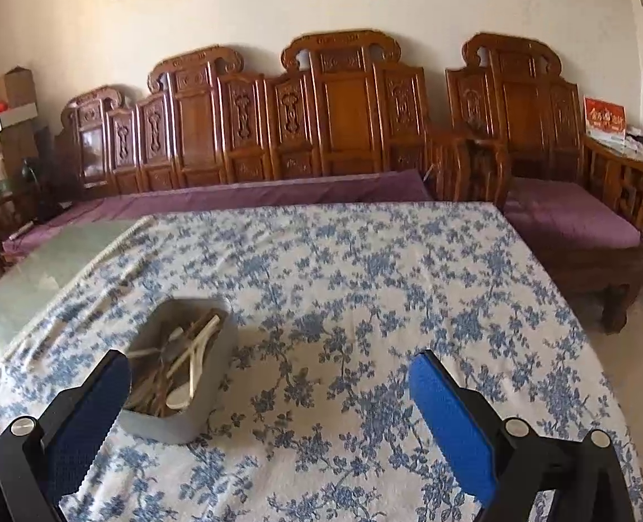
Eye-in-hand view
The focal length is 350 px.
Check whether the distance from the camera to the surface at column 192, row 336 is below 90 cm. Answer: Yes
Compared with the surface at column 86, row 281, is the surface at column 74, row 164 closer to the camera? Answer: No
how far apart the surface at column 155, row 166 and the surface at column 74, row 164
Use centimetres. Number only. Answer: 64
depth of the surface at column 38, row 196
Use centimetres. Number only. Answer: 147
